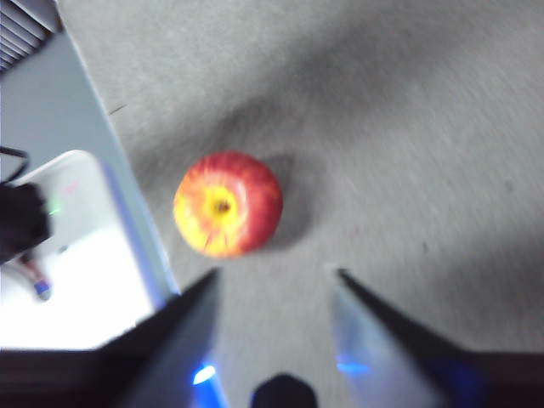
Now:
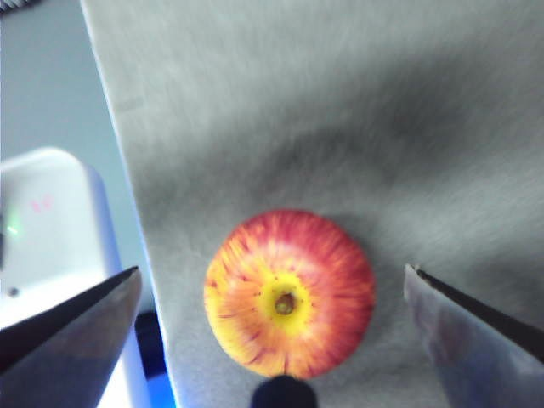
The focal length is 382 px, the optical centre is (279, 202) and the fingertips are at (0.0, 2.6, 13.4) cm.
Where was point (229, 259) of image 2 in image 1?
[184, 185]
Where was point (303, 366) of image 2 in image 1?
[236, 241]
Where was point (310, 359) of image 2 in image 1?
[240, 236]
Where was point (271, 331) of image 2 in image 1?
[214, 223]
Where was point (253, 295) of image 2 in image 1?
[200, 203]
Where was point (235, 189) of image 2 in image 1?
[197, 153]
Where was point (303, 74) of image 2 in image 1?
[232, 62]
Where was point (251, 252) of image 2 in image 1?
[195, 178]
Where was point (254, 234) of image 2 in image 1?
[196, 168]
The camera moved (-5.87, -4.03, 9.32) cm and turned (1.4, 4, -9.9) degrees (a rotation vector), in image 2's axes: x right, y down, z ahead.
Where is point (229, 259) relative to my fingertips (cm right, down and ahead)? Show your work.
Match in image 1: (184, 185)
Lens distortion: small
With the camera's turn undone = (184, 185) rotated by (-1.4, -4, 9.9) degrees = (159, 175)
Shift in y = 175 - 259 = -84 px
Pixels from centre = 175 - 202 = -27 px
Depth = (focal length · move down - pixels from centre · move ahead) / shift = (382 · (-4.03) - (-27) · 9.32) / (-84) = (-1539.46 - (-251.64)) / (-84) = -1287.82 / (-84) = 15.3 cm
Right of the camera = (x - centre x) · depth / focal length = (229 - 279) · 15.3 / 382 = -2.0 cm
Down from the camera = (y - centre y) · depth / focal length = (259 - 202) · 15.3 / 382 = 2.3 cm
Offset = (right, down, depth) - fingertips = (-2.0, 2.3, 15.3) - (0.0, 2.6, 13.4) = (-2.0, -0.3, 1.9) cm
Between the fingers? no
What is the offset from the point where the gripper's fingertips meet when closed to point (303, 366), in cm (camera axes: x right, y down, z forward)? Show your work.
Match in image 1: (236, 241)
Lens distortion: small
With the camera's turn undone = (236, 241) rotated by (-1.4, -4, 9.9) degrees = (202, 240)
Shift in y = 240 - 366 = -126 px
Pixels from centre = 240 - 202 = 38 px
Depth = (focal length · move down - pixels from centre · move ahead) / shift = (382 · (-4.03) - 38 · 9.32) / (-126) = (-1539.46 - 354.16) / (-126) = -1893.62 / (-126) = 15.0 cm
Right of the camera = (x - centre x) · depth / focal length = (303 - 279) · 15.0 / 382 = 0.9 cm
Down from the camera = (y - centre y) · depth / focal length = (366 - 202) · 15.0 / 382 = 6.4 cm
Offset = (right, down, depth) - fingertips = (0.9, 6.4, 15.0) - (0.0, 2.6, 13.4) = (0.9, 3.8, 1.6) cm
Between the fingers? no
